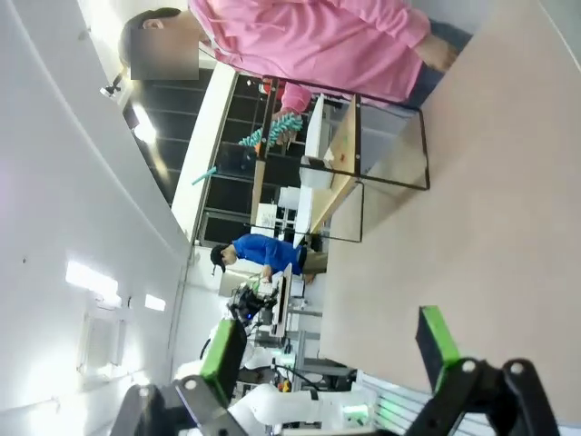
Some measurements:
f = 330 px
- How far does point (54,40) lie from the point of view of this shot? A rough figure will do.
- 1.4 metres
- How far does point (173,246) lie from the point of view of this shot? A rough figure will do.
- 4.6 metres
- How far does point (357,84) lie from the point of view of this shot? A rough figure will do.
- 0.7 metres
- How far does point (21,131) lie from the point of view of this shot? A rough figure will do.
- 1.4 metres
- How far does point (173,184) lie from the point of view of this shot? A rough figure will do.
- 4.5 metres
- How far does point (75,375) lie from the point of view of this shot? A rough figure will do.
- 2.3 metres
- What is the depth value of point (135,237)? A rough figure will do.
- 3.4 metres
